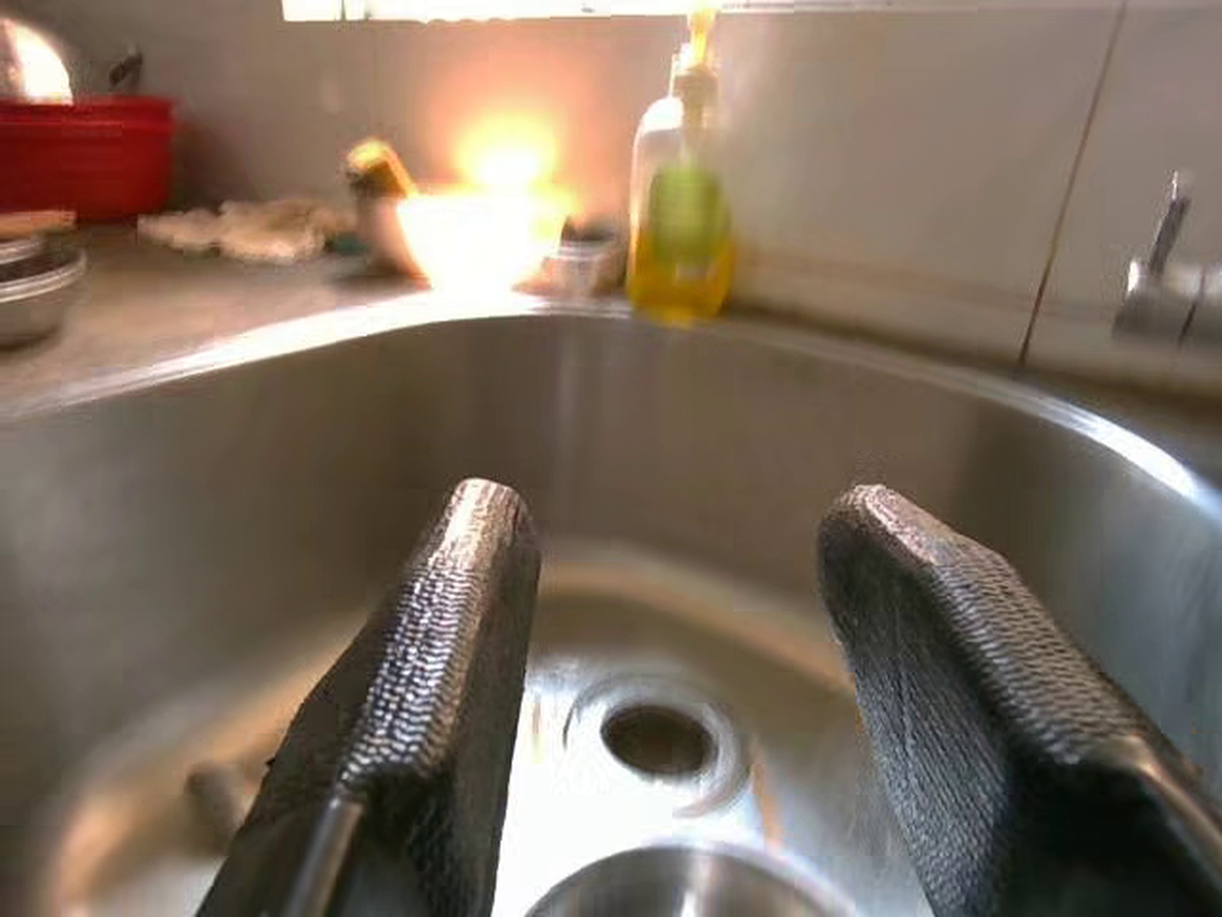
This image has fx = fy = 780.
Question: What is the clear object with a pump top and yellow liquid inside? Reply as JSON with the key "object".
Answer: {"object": "pump bottle"}

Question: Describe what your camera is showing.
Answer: Two dark, textured gripper fingers reach into a stainless steel sink, with a pump bottle, bowls and a red container on the counter around it against a tiled wall.

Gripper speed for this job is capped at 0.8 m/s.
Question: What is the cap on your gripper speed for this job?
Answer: The gripper speed is capped at 0.8 m/s.

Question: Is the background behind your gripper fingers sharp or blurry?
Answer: The background looks blurry, while the gripper fingers are sharper.

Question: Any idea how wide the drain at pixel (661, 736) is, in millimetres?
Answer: 65

